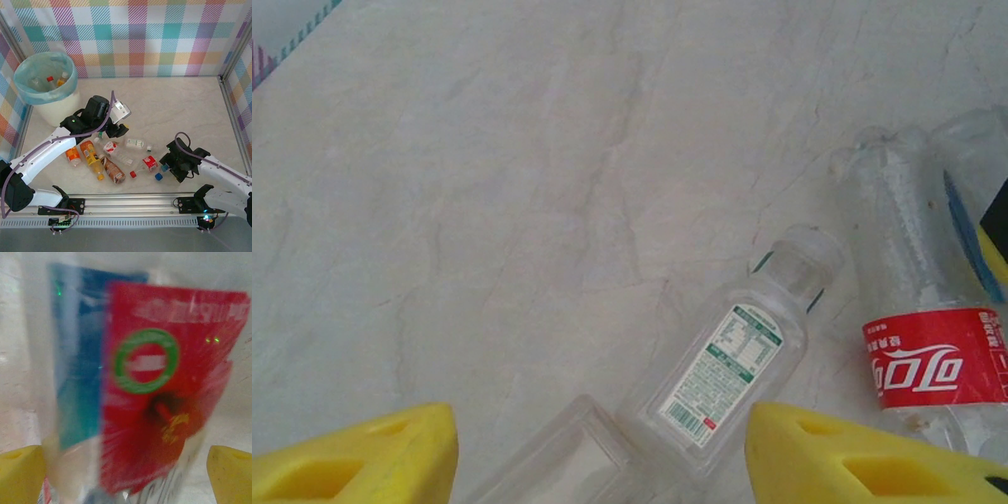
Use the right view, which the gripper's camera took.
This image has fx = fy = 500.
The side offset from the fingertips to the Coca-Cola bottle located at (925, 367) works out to 16.2 centimeters right.
